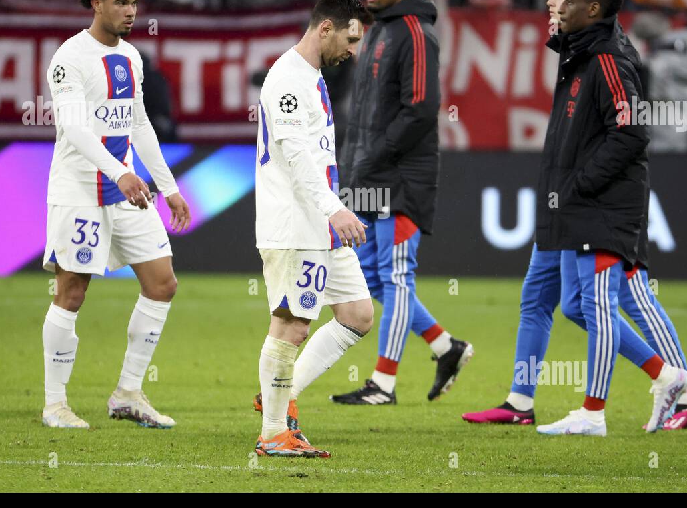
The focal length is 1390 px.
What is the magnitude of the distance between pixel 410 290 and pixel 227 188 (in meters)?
6.71

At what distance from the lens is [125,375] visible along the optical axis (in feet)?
23.3

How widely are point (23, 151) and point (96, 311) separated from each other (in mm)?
2951

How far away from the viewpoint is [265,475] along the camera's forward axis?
18.8ft

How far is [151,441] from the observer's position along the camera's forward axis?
6.56 metres

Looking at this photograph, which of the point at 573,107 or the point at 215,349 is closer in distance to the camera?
the point at 573,107

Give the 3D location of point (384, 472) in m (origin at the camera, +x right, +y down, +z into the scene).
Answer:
(0.17, 0.92, 5.86)

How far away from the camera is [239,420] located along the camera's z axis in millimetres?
7265

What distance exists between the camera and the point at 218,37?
16.0 m

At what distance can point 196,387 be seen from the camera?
8427 millimetres

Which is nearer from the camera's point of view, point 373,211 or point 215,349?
point 373,211

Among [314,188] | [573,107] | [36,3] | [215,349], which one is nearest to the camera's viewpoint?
[314,188]

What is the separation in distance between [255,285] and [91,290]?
182cm

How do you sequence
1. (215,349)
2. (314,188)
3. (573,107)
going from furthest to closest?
(215,349) → (573,107) → (314,188)

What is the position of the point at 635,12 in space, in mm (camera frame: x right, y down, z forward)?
(3452, -2860, 16400)

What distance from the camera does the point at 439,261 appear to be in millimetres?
14465

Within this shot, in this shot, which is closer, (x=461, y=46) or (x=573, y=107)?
(x=573, y=107)

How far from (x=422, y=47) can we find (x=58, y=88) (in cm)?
222

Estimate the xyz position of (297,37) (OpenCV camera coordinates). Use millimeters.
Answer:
(-529, -2471, 15858)

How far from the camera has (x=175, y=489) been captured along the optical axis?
537 cm

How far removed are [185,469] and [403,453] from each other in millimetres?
1067

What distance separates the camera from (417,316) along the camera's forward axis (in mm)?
8152
